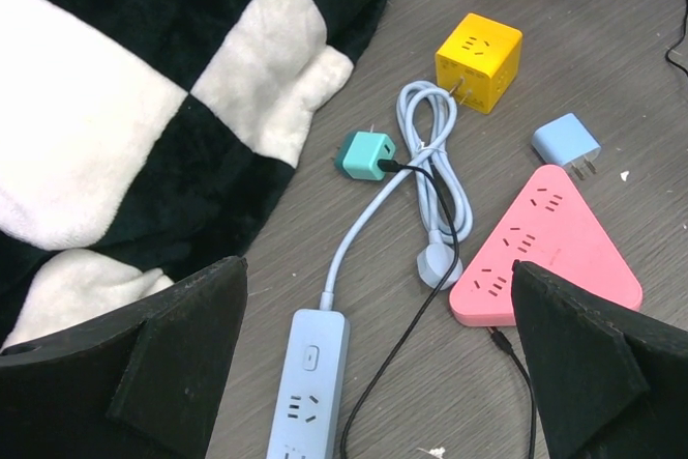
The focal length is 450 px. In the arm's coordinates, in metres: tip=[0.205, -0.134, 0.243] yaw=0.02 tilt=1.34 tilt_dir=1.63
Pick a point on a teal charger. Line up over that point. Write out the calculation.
Teal charger: pixel (368, 147)
Where the gripper would land: (431, 365)
Offset right in the picture ≈ -0.045 m
Offset up in the picture ≈ 0.187 m
Picture right, in the arm's axes = (cos(yaw), sin(yaw)) = (cos(0.02), sin(0.02)) = (1.000, 0.020)
Picture up, in the arm's axes = (-sin(yaw), cos(yaw)) = (-0.020, 1.000)
Move = offset right × picture right + offset up × picture up = -0.045 × (1.000, 0.020) + 0.187 × (-0.020, 1.000) = (-0.049, 0.186) m
Target = tip + move = (0.205, -0.134) + (-0.049, 0.186) = (0.156, 0.052) m
Length of the move = √((-0.049)² + 0.186²) = 0.192 m
Lined up before the move (within 0.02 m)? 0.192 ≥ 0.02, so no
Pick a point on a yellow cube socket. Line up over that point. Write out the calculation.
Yellow cube socket: pixel (478, 54)
Where the gripper would land: (431, 365)
Offset right in the picture ≈ 0.059 m
Offset up in the picture ≈ 0.256 m
Picture right, in the arm's axes = (cos(yaw), sin(yaw)) = (cos(0.02), sin(0.02)) = (1.000, 0.020)
Picture up, in the arm's axes = (-sin(yaw), cos(yaw)) = (-0.020, 1.000)
Move = offset right × picture right + offset up × picture up = 0.059 × (1.000, 0.020) + 0.256 × (-0.020, 1.000) = (0.054, 0.257) m
Target = tip + move = (0.205, -0.134) + (0.054, 0.257) = (0.259, 0.123) m
Length of the move = √(0.054² + 0.257²) = 0.263 m
Lined up before the move (within 0.02 m)? 0.263 ≥ 0.02, so no
